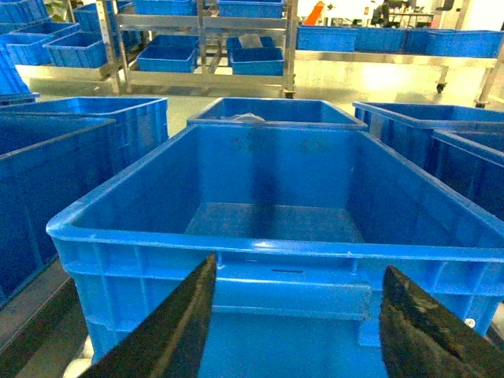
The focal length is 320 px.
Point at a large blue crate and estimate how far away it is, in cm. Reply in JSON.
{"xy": [279, 112], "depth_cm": 98.8}
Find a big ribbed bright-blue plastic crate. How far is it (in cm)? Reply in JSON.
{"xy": [303, 212], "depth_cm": 61.2}
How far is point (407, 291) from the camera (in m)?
0.08
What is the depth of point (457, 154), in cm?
54.0
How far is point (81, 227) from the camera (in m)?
0.22
